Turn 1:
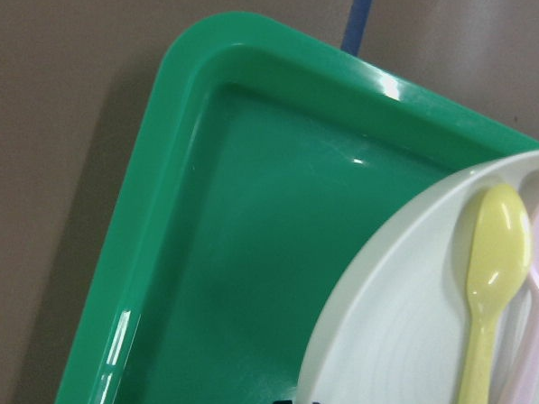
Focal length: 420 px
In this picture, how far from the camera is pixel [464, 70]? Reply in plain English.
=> Pixel [464, 70] sits 249 mm from the camera.
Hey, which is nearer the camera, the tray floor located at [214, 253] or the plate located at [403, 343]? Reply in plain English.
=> In the depth comparison of the tray floor located at [214, 253] and the plate located at [403, 343], the closer one is the plate.
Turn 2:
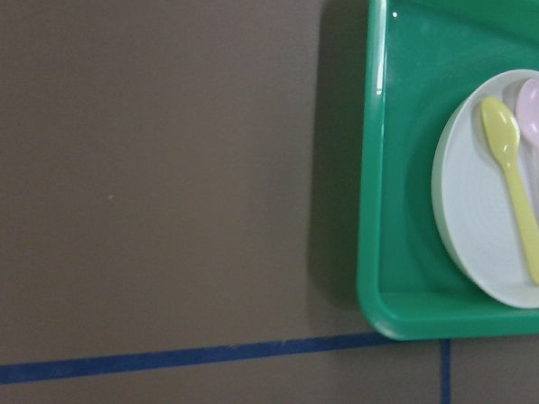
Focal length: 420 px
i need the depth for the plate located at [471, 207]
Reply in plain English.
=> The range from the camera to the plate located at [471, 207] is 319 mm.
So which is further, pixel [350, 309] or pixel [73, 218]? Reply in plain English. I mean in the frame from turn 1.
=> Seen from the camera, of pixel [350, 309] and pixel [73, 218] the further one is pixel [73, 218].
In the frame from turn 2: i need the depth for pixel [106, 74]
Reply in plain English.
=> Pixel [106, 74] sits 234 mm from the camera.
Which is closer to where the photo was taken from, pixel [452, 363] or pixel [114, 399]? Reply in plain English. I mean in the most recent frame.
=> In the depth comparison of pixel [452, 363] and pixel [114, 399], the closer one is pixel [114, 399].
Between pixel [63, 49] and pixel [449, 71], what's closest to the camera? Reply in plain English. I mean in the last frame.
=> Between pixel [63, 49] and pixel [449, 71], the one more in the foreground is pixel [63, 49].
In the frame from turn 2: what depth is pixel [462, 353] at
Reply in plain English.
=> Measured from the camera, pixel [462, 353] is 325 mm away.
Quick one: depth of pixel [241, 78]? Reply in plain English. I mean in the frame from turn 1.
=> The distance between the lens and pixel [241, 78] is 199 mm.
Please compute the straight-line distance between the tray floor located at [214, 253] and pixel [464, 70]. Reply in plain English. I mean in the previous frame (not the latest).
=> Going straight from the tray floor located at [214, 253] to pixel [464, 70] covers 181 mm.
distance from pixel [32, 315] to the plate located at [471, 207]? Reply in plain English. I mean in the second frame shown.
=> The segment joining pixel [32, 315] and the plate located at [471, 207] has a length of 300 mm.
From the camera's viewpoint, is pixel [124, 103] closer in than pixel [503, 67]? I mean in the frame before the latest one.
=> yes
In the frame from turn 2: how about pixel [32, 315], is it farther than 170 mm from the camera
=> yes
